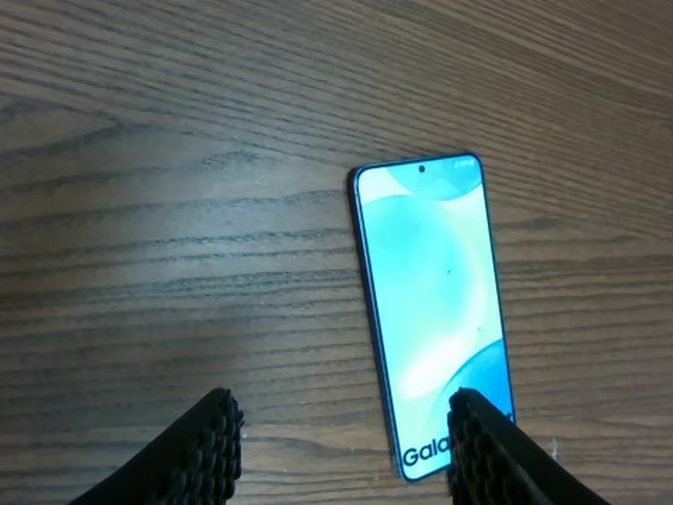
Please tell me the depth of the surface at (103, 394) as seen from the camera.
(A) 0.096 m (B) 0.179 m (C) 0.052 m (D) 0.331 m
(B)
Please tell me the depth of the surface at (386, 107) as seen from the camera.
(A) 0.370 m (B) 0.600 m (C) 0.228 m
(C)
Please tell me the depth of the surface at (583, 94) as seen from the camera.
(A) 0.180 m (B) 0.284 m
(B)
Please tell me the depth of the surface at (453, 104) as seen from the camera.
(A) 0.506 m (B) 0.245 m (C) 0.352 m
(B)
